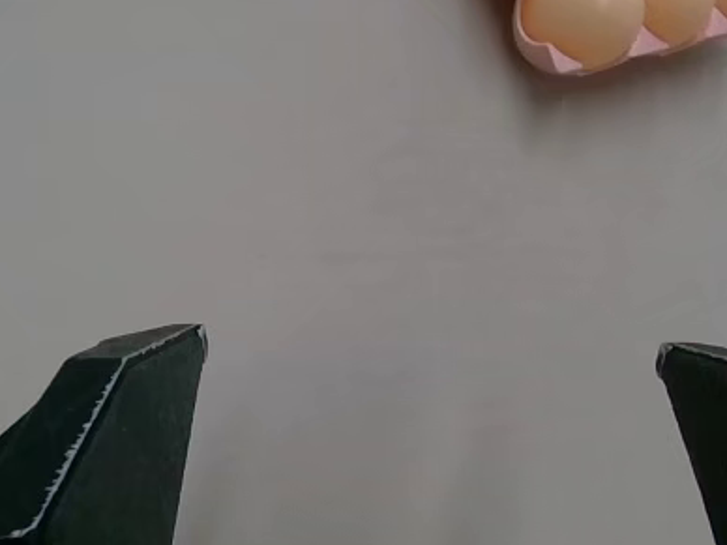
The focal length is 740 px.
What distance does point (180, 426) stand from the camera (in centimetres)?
9.4

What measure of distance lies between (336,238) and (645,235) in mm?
126

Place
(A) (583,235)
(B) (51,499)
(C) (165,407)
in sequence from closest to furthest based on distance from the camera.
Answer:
(B) (51,499), (C) (165,407), (A) (583,235)

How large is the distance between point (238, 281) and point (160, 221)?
1.17 inches

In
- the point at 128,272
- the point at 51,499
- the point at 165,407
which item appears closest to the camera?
the point at 51,499

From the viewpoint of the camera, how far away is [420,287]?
245 millimetres

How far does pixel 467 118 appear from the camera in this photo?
0.278m

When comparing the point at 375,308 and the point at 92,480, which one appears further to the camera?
the point at 375,308

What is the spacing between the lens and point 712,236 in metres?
0.298

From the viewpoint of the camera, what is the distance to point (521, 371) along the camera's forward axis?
24.3 centimetres

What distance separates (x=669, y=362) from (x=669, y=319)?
0.188m

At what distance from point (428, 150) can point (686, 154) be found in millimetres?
120

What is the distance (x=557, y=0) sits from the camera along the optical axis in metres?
0.270

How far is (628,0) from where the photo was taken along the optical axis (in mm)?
267

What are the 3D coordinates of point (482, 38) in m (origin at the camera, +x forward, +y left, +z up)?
(0.296, -0.047, 0.093)

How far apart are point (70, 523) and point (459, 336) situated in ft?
0.623

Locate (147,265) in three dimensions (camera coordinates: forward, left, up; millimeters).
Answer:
(220, 64, 2)

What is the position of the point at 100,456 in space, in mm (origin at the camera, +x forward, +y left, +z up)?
(66, 24, -17)

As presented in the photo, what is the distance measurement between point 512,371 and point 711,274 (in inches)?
4.18

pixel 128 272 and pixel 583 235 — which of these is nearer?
pixel 128 272

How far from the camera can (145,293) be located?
21.7cm

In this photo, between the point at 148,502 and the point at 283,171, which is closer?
the point at 148,502

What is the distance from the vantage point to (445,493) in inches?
8.52
